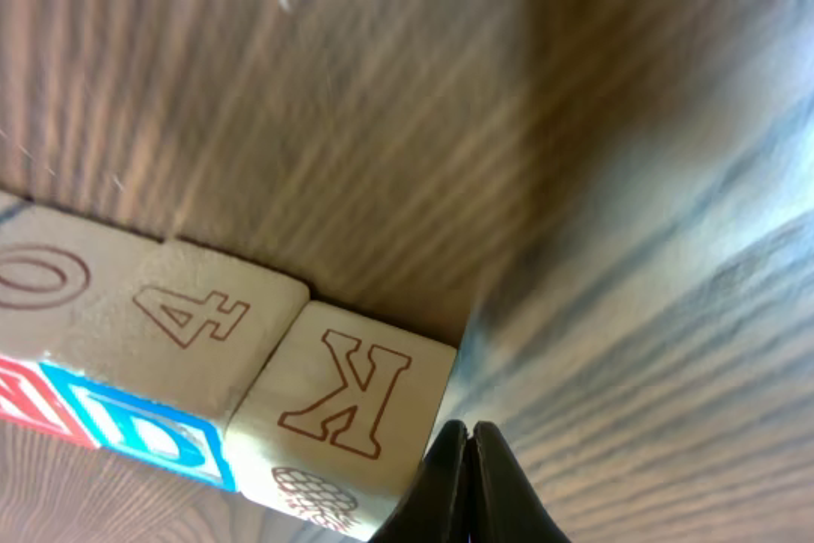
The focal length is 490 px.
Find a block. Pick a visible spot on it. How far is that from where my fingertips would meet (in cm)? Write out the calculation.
Where the fingertips would meet: at (465, 449), depth ≈ 9.5 cm
Block: at (154, 364), depth ≈ 8.1 cm
Forward = object depth - fingertip depth = 8.1 - 9.5 = -1.4 cm
Right of the fingertips ≈ -5.2 cm
Down from the fingertips ≈ -1.9 cm
Straight-line distance = √(forward² + right² + down²) = √((-1.4)² + (-5.2)² + (-1.9)²) = 5.7 cm
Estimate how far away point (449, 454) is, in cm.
7.7
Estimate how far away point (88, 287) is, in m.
0.088
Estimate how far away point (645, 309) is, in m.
0.079
